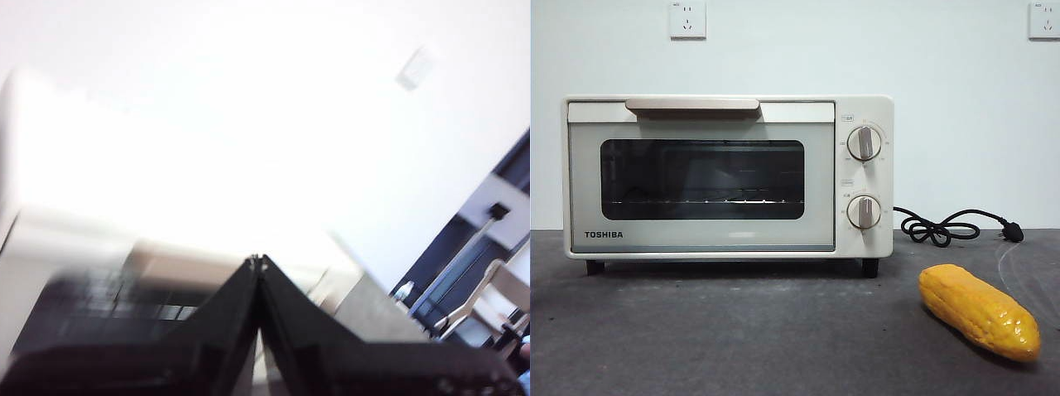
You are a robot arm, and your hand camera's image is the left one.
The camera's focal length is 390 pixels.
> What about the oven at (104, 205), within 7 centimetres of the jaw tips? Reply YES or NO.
NO.
